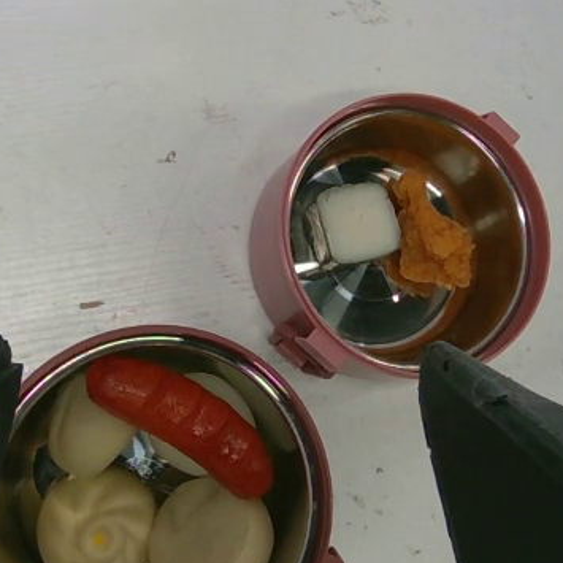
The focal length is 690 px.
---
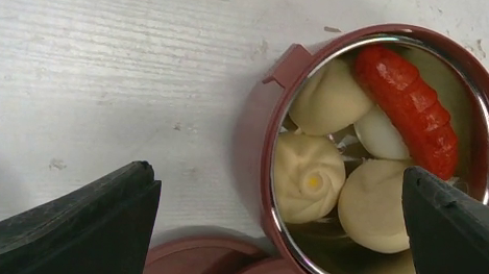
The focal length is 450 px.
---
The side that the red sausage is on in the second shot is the right.
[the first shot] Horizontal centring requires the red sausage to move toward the right.
